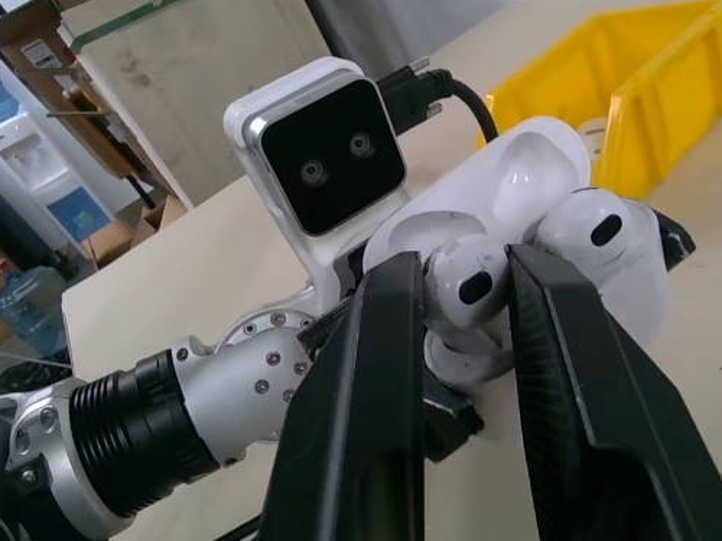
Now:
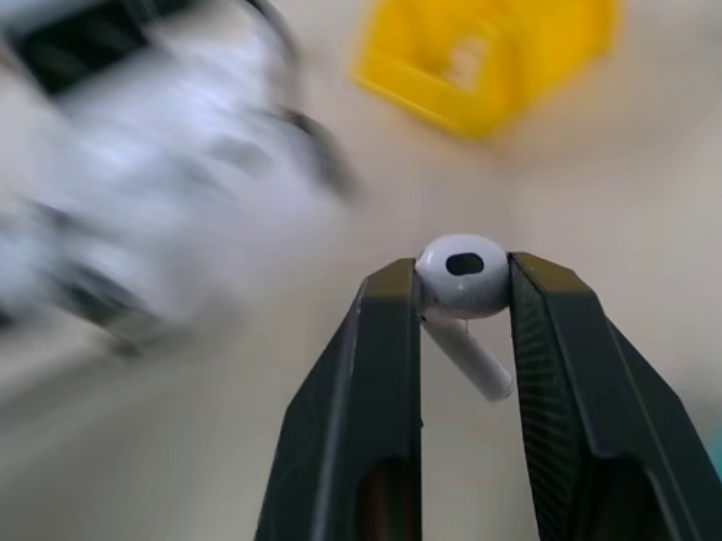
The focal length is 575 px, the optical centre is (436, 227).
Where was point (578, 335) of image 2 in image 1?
on the gripper
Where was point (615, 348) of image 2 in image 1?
on the gripper
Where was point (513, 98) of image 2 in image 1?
[648, 165]
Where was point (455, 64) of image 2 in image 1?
hidden
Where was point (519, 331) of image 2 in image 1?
on the gripper
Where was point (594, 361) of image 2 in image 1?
on the gripper
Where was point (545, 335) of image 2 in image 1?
on the gripper
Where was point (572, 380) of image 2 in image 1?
on the gripper
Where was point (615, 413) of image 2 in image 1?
on the gripper
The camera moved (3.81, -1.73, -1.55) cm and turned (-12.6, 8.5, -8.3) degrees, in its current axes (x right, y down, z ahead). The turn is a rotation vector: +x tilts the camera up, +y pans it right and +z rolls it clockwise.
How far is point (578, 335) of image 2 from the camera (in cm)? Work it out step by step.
In image 1: it moves with the camera, so can't triangulate
Estimated depth ≈ 6.9 cm
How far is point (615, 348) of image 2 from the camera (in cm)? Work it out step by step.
In image 1: it moves with the camera, so can't triangulate
Estimated depth ≈ 6.8 cm
